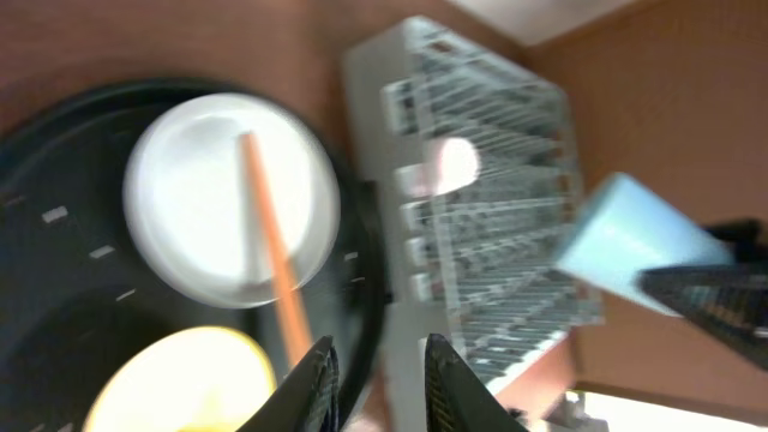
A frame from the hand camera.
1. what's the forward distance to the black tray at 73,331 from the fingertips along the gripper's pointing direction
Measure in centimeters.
approximately 12.8 cm
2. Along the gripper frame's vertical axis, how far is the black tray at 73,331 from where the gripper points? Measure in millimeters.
down 112 mm
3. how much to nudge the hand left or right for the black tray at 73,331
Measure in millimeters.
left 209 mm
